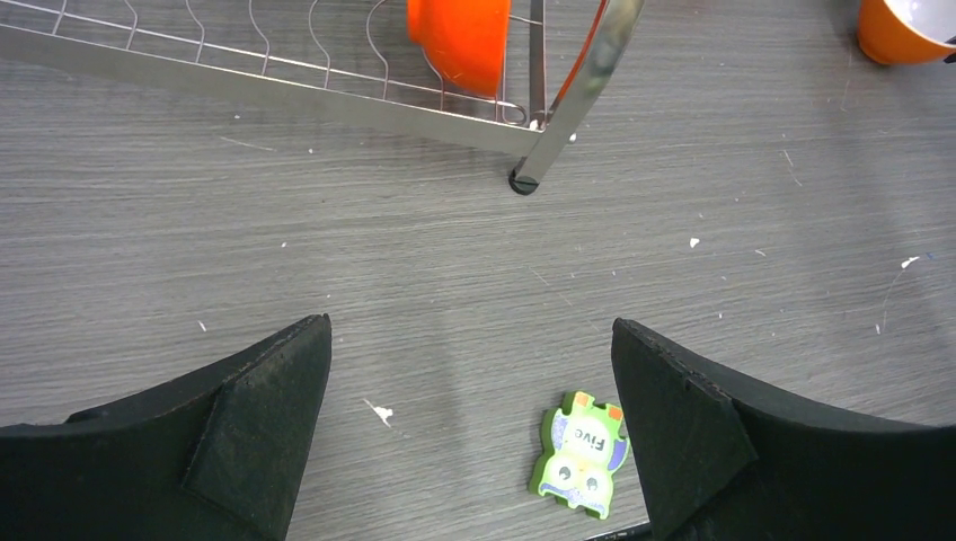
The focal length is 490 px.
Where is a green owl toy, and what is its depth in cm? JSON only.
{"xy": [585, 445], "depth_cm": 30.6}
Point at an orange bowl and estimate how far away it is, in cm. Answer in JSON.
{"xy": [456, 27], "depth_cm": 28.0}
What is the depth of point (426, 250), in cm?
34.2
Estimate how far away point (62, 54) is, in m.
0.259
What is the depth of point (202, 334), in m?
0.292
